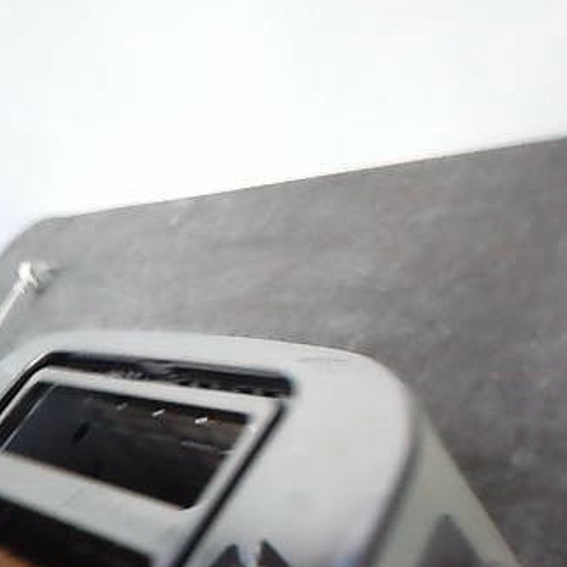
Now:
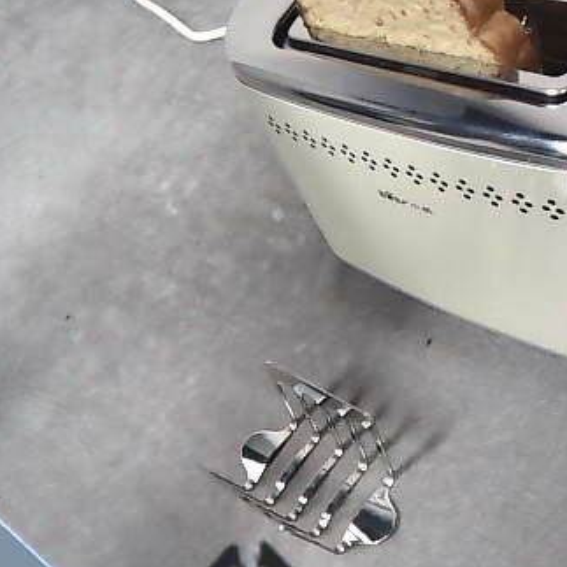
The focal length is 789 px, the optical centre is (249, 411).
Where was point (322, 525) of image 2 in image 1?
out of view
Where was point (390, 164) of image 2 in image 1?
out of view
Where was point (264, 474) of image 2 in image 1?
out of view
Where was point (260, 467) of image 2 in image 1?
out of view
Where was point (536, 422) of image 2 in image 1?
out of view
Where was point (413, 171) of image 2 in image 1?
out of view
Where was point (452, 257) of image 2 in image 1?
out of view
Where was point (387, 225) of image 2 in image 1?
out of view
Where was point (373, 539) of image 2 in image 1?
out of view
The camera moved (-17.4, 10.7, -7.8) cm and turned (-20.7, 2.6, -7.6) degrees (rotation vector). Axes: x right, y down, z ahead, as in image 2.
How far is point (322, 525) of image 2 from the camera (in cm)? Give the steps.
In image 1: out of view, so can't triangulate
Depth by eye ~ 46.3 cm
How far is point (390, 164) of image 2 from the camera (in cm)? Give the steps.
In image 1: out of view, so can't triangulate
Depth by eye ~ 36.5 cm
